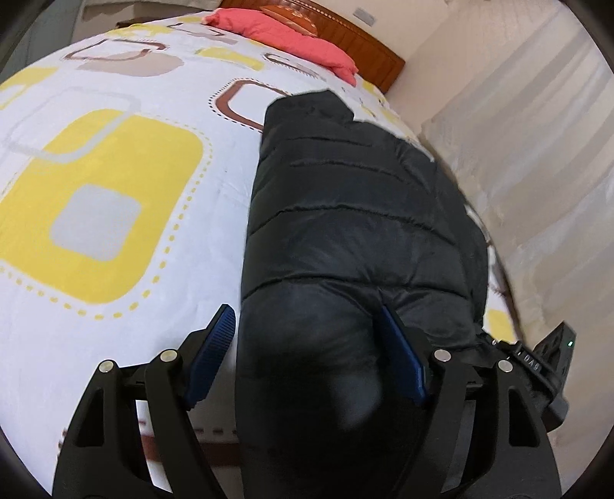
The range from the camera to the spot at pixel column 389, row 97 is 138.6 cm.
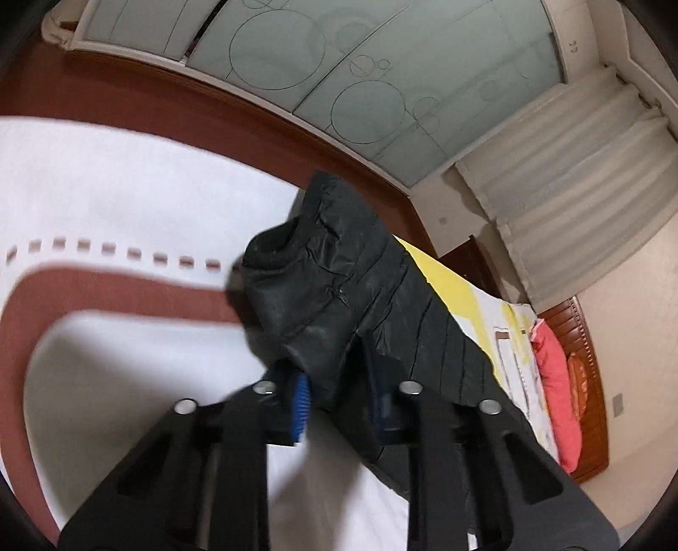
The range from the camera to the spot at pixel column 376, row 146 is 165.4 cm.
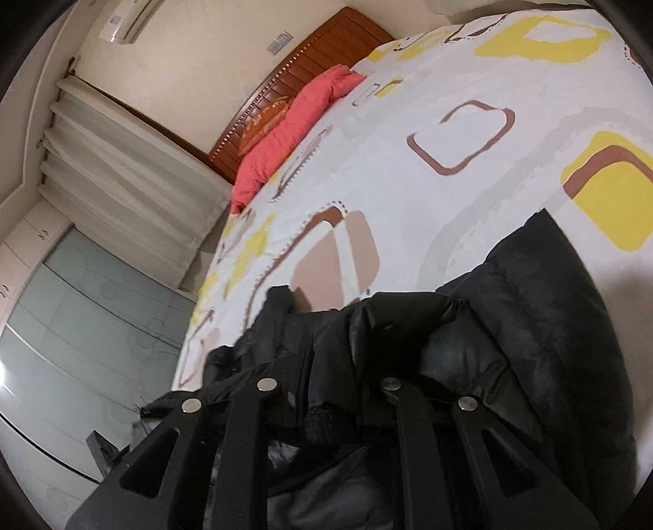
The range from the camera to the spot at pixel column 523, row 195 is 12.1 cm.
